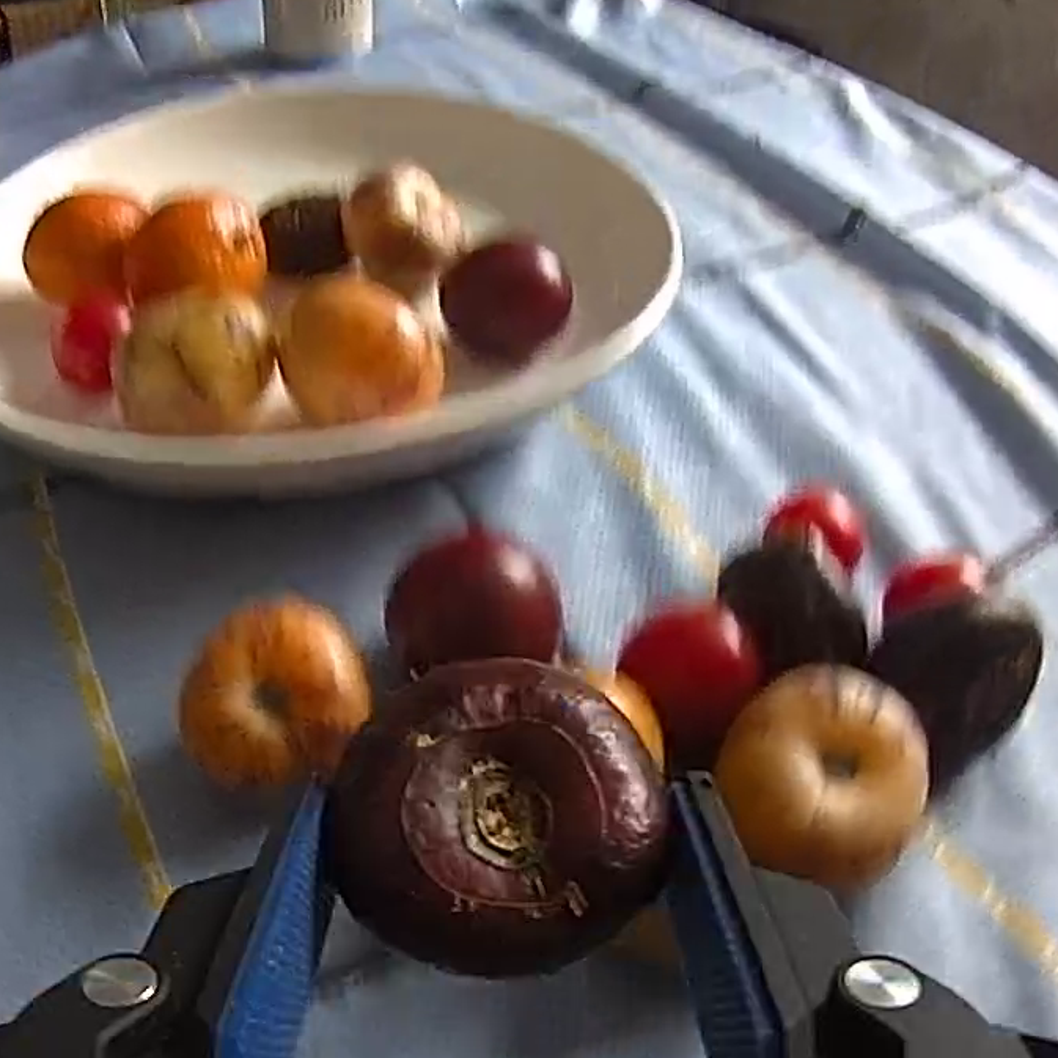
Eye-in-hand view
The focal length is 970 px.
Can you confirm whether the dark purple fruit @ (497, 807) is wider than 91 millimetres?
No
Toward the dark purple fruit @ (497, 807) in the image: is the white plate @ (524, 176) moved up or down?
Down
From the camera's viewpoint, does the white plate @ (524, 176) sit closer or farther than the dark purple fruit @ (497, 807)?
Farther
